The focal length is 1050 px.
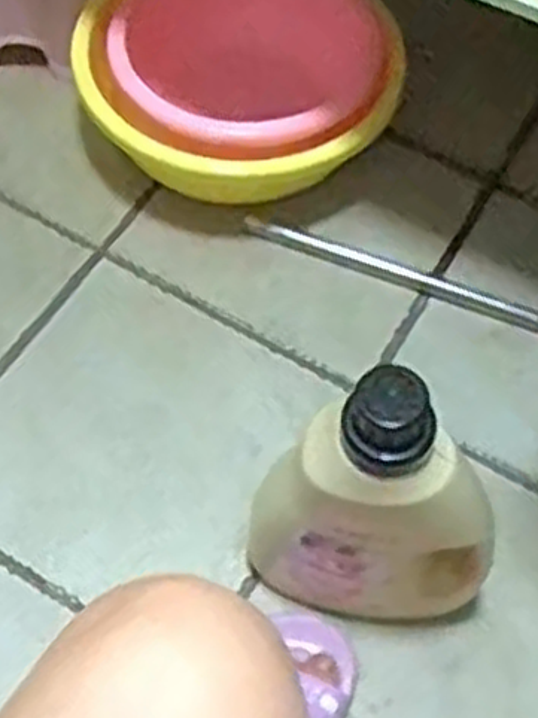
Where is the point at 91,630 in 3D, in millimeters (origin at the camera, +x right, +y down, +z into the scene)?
(-61, 92, 364)

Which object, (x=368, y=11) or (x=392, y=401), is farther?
(x=368, y=11)

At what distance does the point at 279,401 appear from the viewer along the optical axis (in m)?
0.976

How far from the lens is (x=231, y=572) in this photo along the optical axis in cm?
89.2

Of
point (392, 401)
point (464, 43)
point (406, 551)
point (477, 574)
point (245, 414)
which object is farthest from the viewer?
point (464, 43)

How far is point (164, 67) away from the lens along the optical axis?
105.1 cm

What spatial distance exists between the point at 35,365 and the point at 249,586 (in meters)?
0.292

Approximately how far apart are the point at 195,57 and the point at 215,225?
0.576 ft

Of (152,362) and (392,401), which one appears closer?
(392,401)

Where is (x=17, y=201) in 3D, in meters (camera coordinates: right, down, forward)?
(-0.264, -0.165, 1.079)

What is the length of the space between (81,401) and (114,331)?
0.261 ft

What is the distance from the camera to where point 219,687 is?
33.9cm

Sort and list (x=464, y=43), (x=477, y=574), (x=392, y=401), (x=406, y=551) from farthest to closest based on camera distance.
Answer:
1. (x=464, y=43)
2. (x=477, y=574)
3. (x=406, y=551)
4. (x=392, y=401)

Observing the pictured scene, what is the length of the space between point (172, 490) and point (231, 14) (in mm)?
494

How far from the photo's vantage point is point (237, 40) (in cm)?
106.1

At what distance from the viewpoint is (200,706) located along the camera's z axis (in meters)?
0.335

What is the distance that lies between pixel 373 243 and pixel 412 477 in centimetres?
48.3

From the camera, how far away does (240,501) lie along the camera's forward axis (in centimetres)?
92.6

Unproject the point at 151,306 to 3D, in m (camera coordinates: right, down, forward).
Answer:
(-0.117, -0.053, 1.028)

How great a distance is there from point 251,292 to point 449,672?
406 millimetres

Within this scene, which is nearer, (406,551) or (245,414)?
(406,551)

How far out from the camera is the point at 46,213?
1078 mm

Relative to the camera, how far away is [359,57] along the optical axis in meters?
1.041
